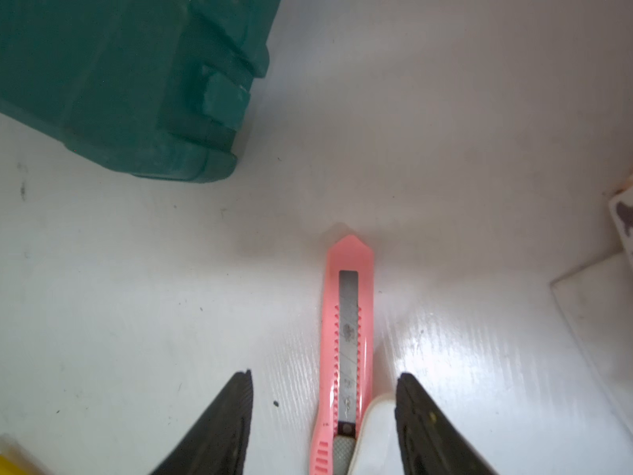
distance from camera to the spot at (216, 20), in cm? 8.7 cm or so.
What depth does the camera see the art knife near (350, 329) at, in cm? 14.2 cm or so.
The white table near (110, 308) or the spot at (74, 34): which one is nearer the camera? It's the spot at (74, 34).
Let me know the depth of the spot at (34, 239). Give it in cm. That's 16.6 cm.
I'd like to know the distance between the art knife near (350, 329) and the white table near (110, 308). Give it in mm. Approximately 146 mm.
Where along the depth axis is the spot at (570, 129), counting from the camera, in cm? I'd estimate 11.5 cm.
